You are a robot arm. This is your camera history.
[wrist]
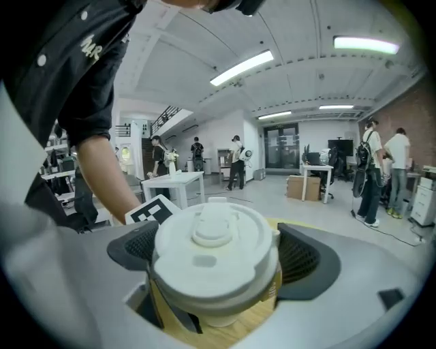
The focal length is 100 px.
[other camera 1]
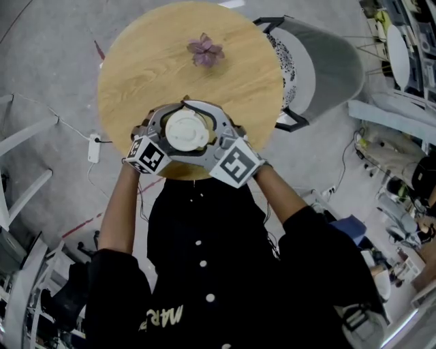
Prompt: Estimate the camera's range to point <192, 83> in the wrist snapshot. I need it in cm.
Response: 209 cm

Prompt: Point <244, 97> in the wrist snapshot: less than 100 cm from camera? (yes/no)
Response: no

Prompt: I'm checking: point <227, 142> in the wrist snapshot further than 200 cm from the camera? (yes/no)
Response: yes

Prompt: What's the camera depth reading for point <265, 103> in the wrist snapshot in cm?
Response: 313 cm

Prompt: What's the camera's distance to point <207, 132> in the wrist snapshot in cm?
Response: 463 cm

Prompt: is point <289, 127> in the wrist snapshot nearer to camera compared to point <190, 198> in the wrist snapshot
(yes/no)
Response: no

